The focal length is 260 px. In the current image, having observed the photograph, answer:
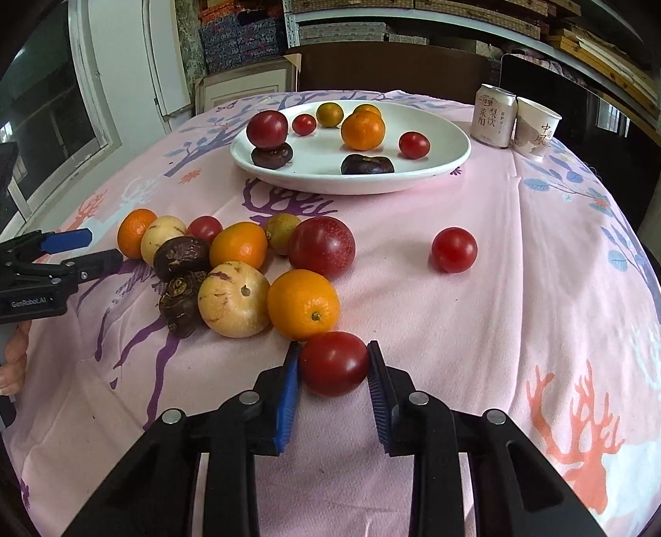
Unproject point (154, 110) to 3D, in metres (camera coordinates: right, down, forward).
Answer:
(-0.930, -0.850, 0.962)

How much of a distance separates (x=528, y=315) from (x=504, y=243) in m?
0.064

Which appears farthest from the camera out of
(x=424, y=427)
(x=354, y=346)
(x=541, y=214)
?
(x=541, y=214)

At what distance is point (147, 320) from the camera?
14.8cm

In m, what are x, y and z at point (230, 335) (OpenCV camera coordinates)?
(-0.052, 0.034, 0.125)

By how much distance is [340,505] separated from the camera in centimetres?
7.6

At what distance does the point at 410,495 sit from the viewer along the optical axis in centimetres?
7.6

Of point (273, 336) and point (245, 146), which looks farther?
point (245, 146)

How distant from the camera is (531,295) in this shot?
134 millimetres

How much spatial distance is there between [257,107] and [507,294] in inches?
21.77

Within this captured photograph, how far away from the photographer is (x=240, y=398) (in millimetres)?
73

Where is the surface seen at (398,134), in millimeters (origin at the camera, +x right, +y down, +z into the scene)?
(85, -169, 292)

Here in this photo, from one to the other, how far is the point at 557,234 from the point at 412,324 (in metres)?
0.171

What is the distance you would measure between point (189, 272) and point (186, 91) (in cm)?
158.2

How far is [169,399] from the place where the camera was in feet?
0.367

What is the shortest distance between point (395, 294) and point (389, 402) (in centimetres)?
8.5

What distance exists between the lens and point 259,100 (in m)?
0.501

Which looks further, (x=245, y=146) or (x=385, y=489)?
(x=245, y=146)

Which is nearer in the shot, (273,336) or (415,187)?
(273,336)

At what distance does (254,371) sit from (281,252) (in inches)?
2.99

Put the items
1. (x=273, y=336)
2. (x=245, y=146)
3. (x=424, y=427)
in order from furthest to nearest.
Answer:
(x=245, y=146) → (x=273, y=336) → (x=424, y=427)

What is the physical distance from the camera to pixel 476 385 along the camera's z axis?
10.6 centimetres

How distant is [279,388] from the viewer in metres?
0.080
